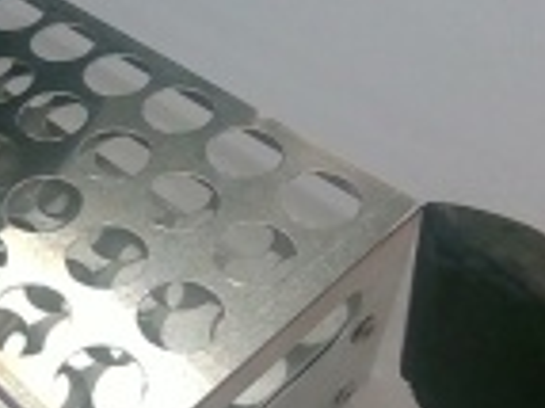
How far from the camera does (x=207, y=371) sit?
0.165 meters

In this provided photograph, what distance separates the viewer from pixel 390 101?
13.54 inches

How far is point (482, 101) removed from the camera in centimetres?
34.7

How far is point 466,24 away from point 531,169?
3.47 inches

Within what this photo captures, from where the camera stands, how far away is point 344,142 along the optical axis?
0.325 m

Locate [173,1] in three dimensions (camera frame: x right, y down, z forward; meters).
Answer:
(-0.046, -0.092, 0.386)

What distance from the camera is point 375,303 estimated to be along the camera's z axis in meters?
0.214

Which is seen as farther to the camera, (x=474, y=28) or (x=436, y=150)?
(x=474, y=28)

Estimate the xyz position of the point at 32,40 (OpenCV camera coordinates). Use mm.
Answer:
(-70, -48, 238)

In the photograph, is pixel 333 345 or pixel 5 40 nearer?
pixel 333 345

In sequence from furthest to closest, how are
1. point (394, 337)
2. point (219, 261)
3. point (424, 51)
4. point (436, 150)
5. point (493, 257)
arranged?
point (424, 51), point (436, 150), point (394, 337), point (219, 261), point (493, 257)

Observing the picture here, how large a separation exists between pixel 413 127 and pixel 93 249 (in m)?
0.179

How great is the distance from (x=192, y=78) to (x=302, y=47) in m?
0.144

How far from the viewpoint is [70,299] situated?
6.87 inches

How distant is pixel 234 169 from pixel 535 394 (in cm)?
12.8

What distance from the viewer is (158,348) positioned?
0.551ft

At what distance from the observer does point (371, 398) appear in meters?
0.249

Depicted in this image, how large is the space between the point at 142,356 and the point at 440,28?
0.835 feet

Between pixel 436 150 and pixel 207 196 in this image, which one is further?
pixel 436 150

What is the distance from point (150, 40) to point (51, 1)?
115 millimetres

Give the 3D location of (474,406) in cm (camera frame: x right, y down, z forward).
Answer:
(2.1, 2.2, 9.4)

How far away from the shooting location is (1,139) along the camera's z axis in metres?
0.208

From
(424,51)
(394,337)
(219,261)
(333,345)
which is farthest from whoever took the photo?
(424,51)
